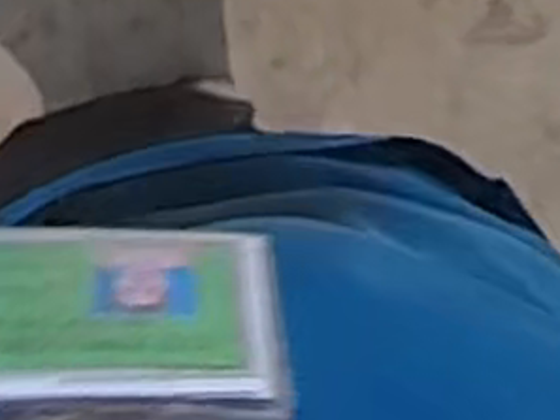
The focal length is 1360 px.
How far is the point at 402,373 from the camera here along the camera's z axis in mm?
306

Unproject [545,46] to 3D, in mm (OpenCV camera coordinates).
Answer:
(272, -169, 1472)

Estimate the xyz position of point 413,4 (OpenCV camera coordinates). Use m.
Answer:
(0.136, -0.212, 1.452)

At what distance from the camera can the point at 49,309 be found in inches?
11.88

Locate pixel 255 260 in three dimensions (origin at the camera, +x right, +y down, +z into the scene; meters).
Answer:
(-0.006, 0.012, 0.325)

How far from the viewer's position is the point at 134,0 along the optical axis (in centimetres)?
139.8

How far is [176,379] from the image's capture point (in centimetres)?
28.1

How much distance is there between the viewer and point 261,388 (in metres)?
0.282

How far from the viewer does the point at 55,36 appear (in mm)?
1406

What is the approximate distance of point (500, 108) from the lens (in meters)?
1.482

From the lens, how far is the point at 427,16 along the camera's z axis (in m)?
1.457

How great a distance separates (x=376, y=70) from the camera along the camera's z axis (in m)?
1.460

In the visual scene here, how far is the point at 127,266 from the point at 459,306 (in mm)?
85

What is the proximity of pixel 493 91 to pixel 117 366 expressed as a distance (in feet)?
4.046
